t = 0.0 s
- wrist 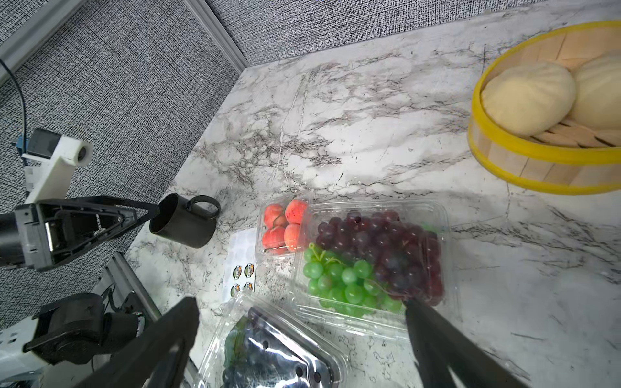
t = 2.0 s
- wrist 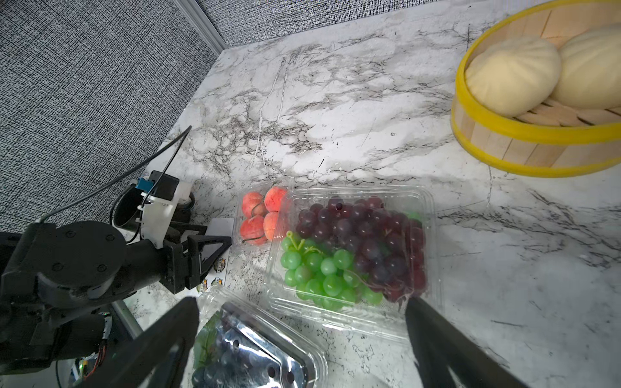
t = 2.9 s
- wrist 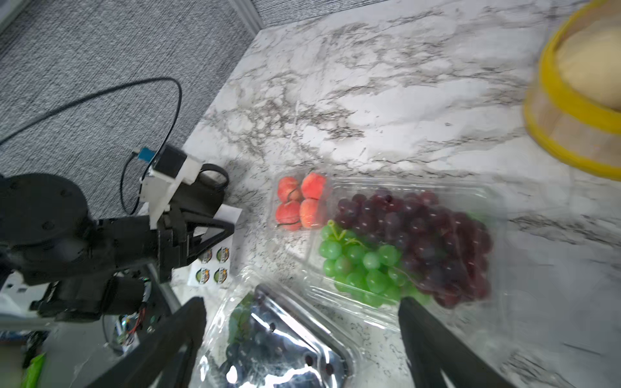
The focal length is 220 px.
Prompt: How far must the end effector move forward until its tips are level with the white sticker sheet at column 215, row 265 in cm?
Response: 23.4 cm

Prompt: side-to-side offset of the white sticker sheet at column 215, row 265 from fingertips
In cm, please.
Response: 16.3 cm to the left

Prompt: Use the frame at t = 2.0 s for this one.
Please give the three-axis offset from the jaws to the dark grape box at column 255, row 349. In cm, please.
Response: 4.7 cm to the left, 14.0 cm down and 6.2 cm forward

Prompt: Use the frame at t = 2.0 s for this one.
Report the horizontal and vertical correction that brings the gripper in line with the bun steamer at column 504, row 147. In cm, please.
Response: 20.6 cm to the right and 2.3 cm up

